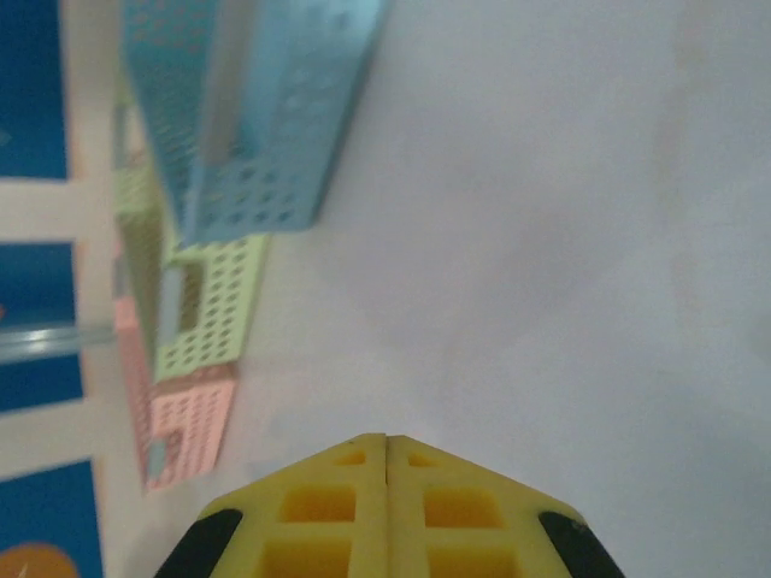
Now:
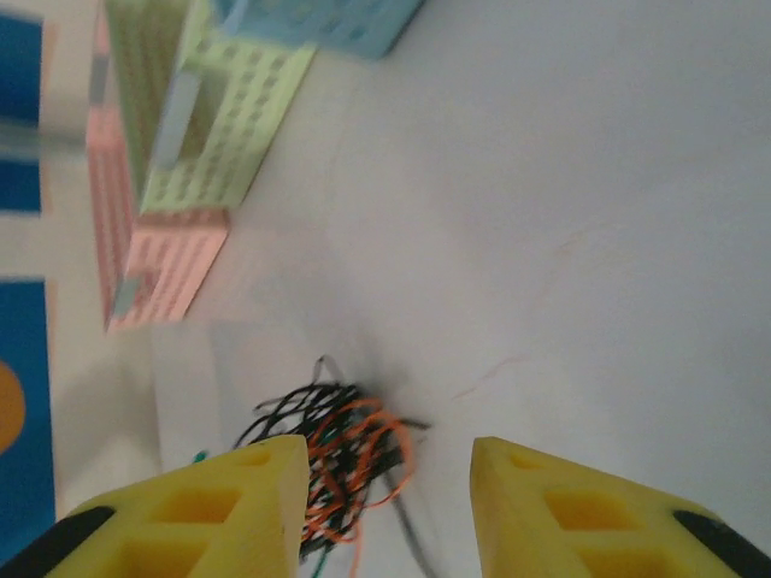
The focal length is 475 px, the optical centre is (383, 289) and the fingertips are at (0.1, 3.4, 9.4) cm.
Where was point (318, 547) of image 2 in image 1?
out of view
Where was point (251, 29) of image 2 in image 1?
[204, 235]
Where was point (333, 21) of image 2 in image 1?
[261, 214]
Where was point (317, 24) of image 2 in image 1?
[250, 219]
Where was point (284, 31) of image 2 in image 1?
[228, 230]
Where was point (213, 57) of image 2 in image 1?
[190, 251]
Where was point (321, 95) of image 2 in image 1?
[280, 258]
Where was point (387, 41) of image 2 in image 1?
[310, 215]
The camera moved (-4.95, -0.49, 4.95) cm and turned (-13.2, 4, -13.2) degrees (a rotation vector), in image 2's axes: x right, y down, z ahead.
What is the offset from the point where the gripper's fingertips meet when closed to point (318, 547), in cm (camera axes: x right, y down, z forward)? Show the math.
Match in image 1: out of view, so can't triangulate
Estimated depth ≈ 23.5 cm
Right of the camera ≈ -3.3 cm
Down from the camera ≈ 12.9 cm
From the fingertips = (right, down, depth) − fingertips = (-3.3, 12.9, 23.5) − (0.1, 3.4, 9.4) = (-3.4, 9.5, 14.1) cm
If I closed now, would that point be between the fingertips? no
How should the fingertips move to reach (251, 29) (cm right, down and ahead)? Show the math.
Match in image 1: (204, 235)
Lens distortion: small
Corrected for the turn = (204, 235) rotated by (13.2, -4, 13.2) degrees = (184, 68)
Parallax in x = 184 − 251 = -67 px
Pixels from centre = 184 − 383 = -199 px
Depth = (focal length × move right − pixels from centre × move ahead) / parallax = (475 × (-4.95) − (-199) × 4.95) / (-67) = (-2351.25 − (-985.05)) / (-67) = -1366.2 / (-67) = 20.4 cm
Right of the camera = (x − centre x) × depth / focal length = (251 − 383) × 20.4 / 475 = -5.7 cm
Down from the camera = (y − centre y) × depth / focal length = (29 − 289) × 20.4 / 475 = -11.2 cm
From the fingertips = (right, down, depth) − fingertips = (-5.7, -11.2, 20.4) − (0.1, 3.4, 9.4) = (-5.8, -14.6, 11.0) cm
If I closed now, would that point be between the fingertips? no
